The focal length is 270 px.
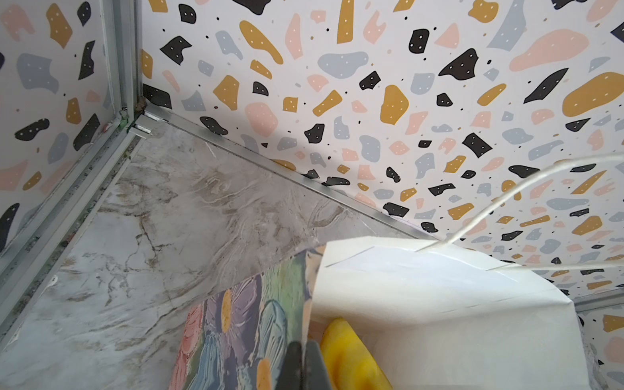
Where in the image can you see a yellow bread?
(354, 363)

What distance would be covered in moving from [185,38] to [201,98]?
0.086 m

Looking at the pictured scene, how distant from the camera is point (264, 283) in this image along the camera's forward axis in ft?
0.426

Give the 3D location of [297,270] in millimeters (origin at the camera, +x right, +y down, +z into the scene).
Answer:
(-6, 28, 104)

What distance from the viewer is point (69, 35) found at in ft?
0.909

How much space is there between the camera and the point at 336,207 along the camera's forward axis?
0.507 meters

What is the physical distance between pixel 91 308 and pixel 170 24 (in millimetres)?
331

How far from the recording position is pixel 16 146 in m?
0.260

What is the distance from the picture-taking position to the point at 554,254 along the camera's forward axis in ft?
2.120

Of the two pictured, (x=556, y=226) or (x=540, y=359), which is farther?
(x=556, y=226)

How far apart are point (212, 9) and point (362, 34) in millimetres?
186

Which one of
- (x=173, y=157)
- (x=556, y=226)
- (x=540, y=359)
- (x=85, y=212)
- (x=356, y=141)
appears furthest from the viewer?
(x=556, y=226)

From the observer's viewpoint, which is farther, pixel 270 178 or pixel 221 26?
pixel 270 178

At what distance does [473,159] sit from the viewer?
1.539ft

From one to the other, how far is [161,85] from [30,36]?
0.181m

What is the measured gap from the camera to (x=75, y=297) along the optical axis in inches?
10.38

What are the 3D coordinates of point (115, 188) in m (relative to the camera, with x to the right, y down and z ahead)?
(-0.254, -0.007, 0.332)

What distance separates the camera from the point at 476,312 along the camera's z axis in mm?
220
